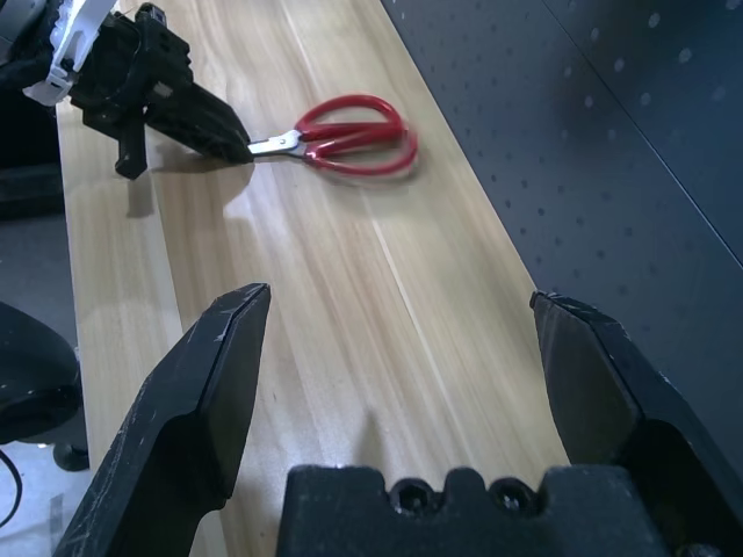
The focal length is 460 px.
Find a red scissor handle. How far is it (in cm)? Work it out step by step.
Pixel: (341, 138)
Opposite edges: (302, 135), (415, 135)
Size in the image = 415 - 302 = 113 px
Physical size ≈ 9.2 cm
Depth = focal length · physical size / size in the image = 460 · 9.2 / 113 = 37.5 cm
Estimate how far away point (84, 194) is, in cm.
28.9
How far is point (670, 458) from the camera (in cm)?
7.6
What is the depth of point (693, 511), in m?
0.070
